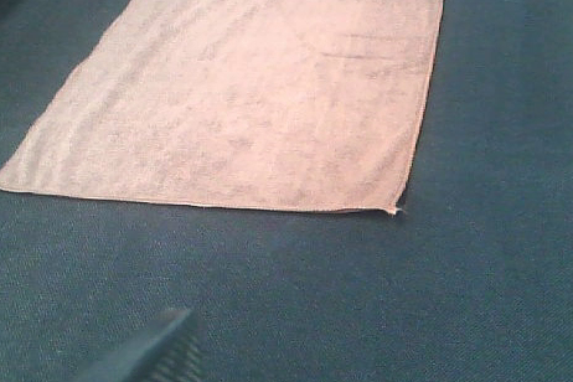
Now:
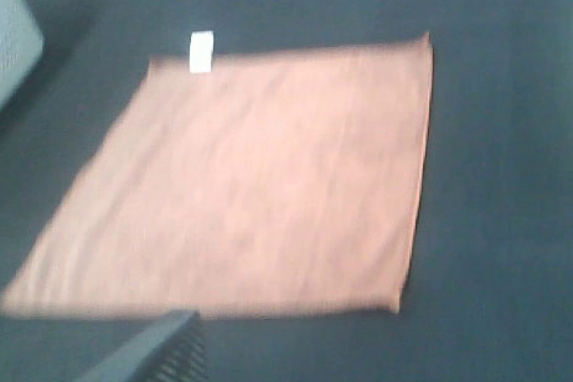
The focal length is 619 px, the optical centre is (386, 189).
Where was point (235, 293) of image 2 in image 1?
[230, 192]
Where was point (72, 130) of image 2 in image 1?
[68, 25]
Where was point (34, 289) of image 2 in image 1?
[24, 177]
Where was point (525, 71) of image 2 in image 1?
[538, 1]
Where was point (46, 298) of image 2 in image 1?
[37, 185]
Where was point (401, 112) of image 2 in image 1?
[409, 32]
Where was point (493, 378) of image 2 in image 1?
[484, 288]
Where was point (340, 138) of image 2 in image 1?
[345, 52]
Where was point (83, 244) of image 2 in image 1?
[76, 136]
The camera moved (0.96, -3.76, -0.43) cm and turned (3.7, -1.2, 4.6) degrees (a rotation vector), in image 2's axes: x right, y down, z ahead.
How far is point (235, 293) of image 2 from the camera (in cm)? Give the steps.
Match in image 1: (230, 192)
Lens distortion: small
Without the rotation = (230, 192) rotated by (-3.7, 1.2, -4.6) degrees = (246, 244)
Shift in y = 244 - 293 = -49 px
Pixels from centre = 244 - 189 = 55 px
Depth = (focal length · move down - pixels from centre · move ahead) / shift = (619 · (-3.76) - 55 · (-0.43)) / (-49) = (-2327.44 - (-23.65)) / (-49) = -2303.79 / (-49) = 47.0 cm
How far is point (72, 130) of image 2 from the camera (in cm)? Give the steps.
Match in image 1: (68, 25)
Lens distortion: small
Without the rotation = (68, 25) rotated by (-3.7, 1.2, -4.6) degrees = (78, 93)
Shift in y = 93 - 130 = -37 px
Pixels from centre = 93 - 189 = -96 px
Depth = (focal length · move down - pixels from centre · move ahead) / shift = (619 · (-3.76) - (-96) · (-0.43)) / (-37) = (-2327.44 - 41.28) / (-37) = -2368.72 / (-37) = 64.0 cm
